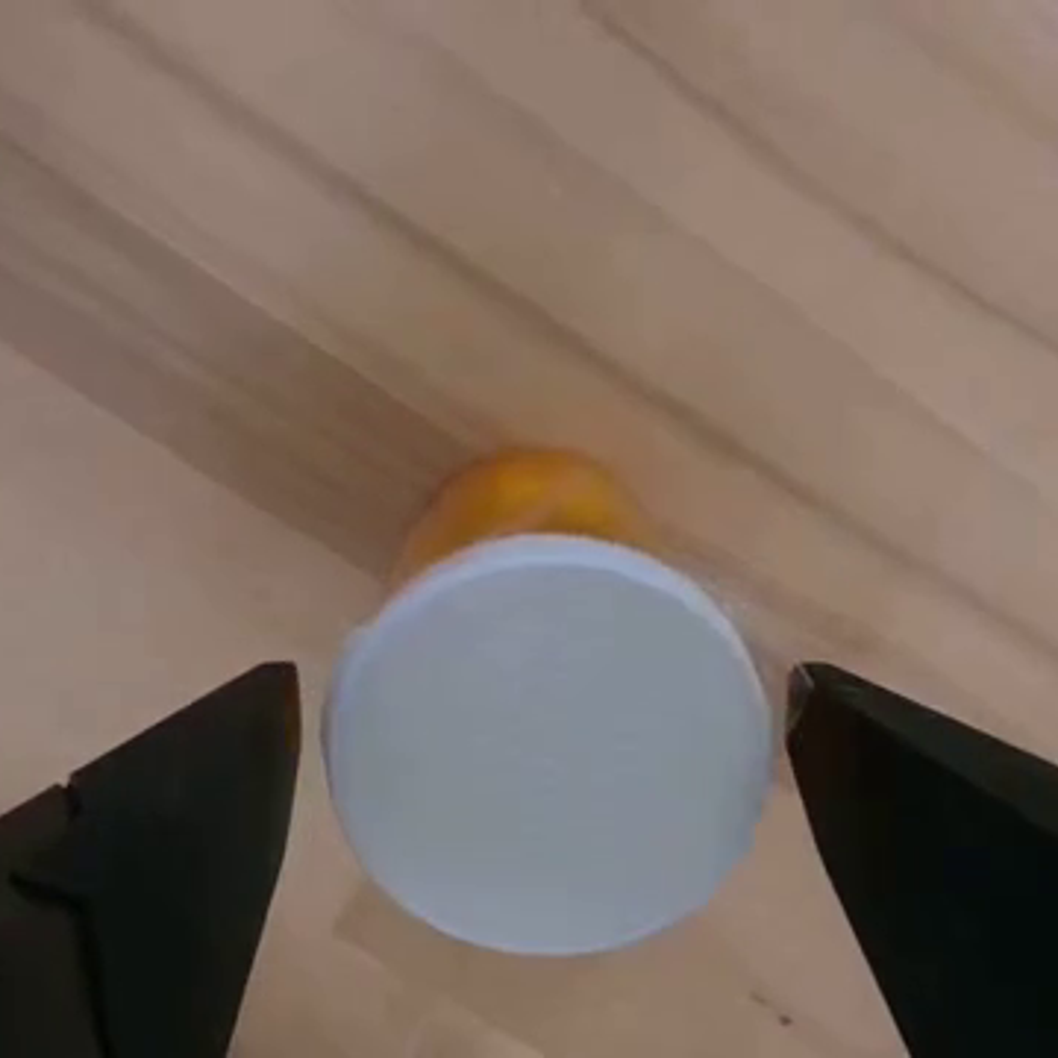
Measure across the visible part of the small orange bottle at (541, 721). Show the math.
Real size ≈ 4.6 cm
Edge pixels: (362, 866), (705, 589)
Size in pixels = √((705 - 362)² + (866 - 589)²) = 441 px
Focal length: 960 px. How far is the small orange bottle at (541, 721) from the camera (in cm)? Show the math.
Distance from the camera = focal length × real size / size in pixels = 960 × 4.6 / 441 = 10.0 cm
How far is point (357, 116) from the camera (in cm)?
14.4
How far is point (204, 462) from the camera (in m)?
0.160
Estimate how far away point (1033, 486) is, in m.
0.156
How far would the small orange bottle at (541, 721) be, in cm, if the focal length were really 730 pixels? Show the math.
Distance from the camera = focal length × real size / size in pixels = 730 × 4.6 / 441 = 7.6 cm
